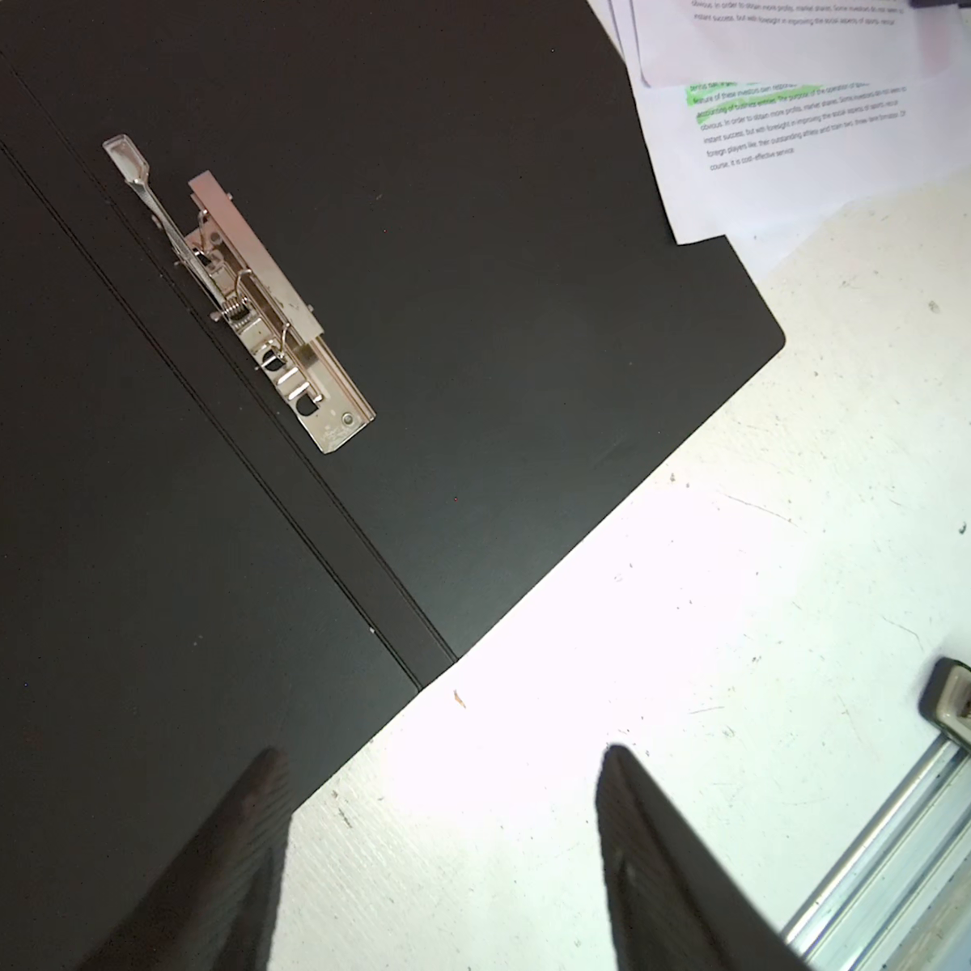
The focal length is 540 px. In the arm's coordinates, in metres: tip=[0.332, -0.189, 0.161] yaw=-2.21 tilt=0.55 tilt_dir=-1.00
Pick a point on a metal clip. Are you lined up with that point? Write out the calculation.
Metal clip: at (223, 254)
Where the gripper would land: (359, 617)
Gap right in the image ≈ -0.057 m
Gap up in the image ≈ 0.146 m
Image right, in the arm's axes = (cos(yaw), sin(yaw)) = (cos(-2.21), sin(-2.21)) = (-0.597, -0.803)
Image up, in the arm's axes = (-sin(yaw), cos(yaw)) = (0.803, -0.597)
Move = gap right × image right + gap up × image up = -0.057 × (-0.597, -0.803) + 0.146 × (0.803, -0.597) = (0.151, -0.041) m
Goal = tip + move = (0.332, -0.189) + (0.151, -0.041) = (0.483, -0.230) m
Distance to move = √(0.151² + (-0.041)²) = 0.156 m
Lined up (within 0.02 m)? 0.156 ≥ 0.02, so no
